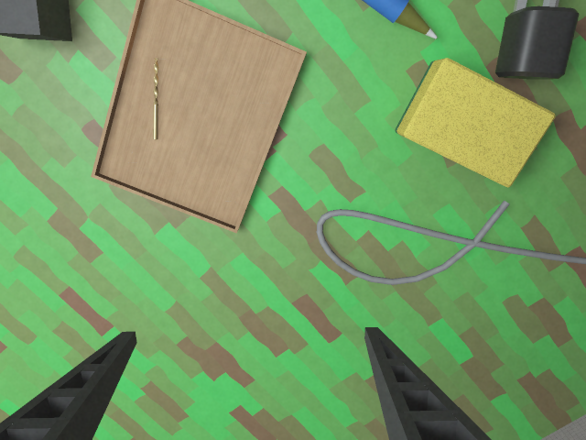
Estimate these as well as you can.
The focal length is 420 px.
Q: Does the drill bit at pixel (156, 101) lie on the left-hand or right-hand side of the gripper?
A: Left.
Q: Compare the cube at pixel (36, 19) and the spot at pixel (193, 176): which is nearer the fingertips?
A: The spot at pixel (193, 176).
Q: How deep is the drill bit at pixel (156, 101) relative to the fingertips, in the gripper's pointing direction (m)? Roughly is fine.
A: 0.22 m.
